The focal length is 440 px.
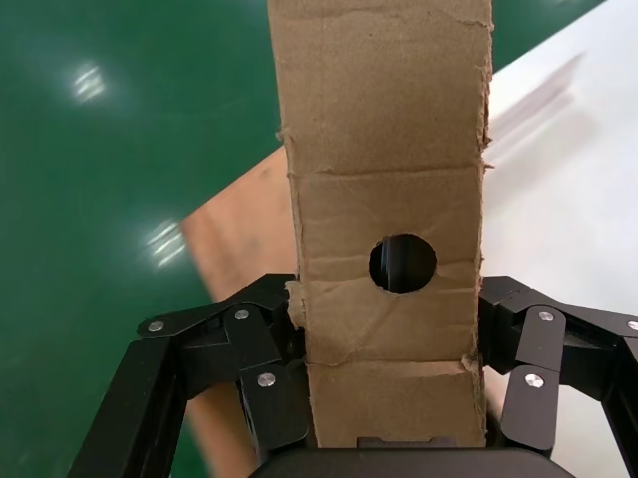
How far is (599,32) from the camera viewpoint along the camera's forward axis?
523 millimetres

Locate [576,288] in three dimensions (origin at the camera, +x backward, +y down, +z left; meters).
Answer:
(-0.543, 0.064, -0.337)

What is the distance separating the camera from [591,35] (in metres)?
0.526

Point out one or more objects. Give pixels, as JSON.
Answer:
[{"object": "small box", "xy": [388, 150]}]

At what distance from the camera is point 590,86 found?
528 millimetres

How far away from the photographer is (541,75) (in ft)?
1.779

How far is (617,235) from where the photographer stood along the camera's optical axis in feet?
1.729

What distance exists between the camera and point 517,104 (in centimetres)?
53.2

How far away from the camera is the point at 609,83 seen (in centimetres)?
52.2

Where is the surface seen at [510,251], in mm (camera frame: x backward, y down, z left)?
(-563, 17, -257)

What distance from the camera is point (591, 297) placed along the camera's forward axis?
53.8 cm
